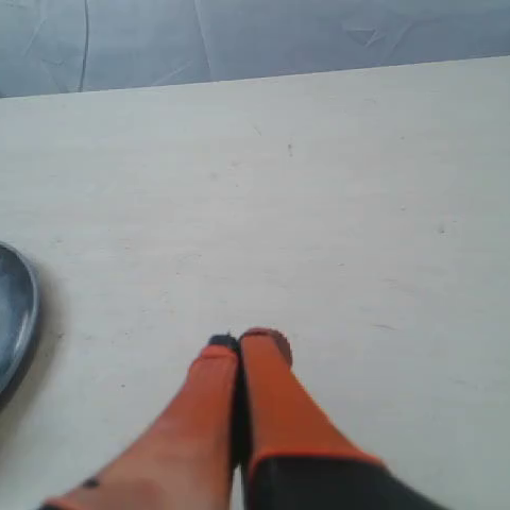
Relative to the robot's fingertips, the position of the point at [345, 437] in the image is lower.
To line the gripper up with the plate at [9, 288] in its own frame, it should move 18 centimeters to the left and 11 centimeters down.
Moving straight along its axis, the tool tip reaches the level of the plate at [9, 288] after 26 centimeters.
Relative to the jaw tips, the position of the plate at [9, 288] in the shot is higher.
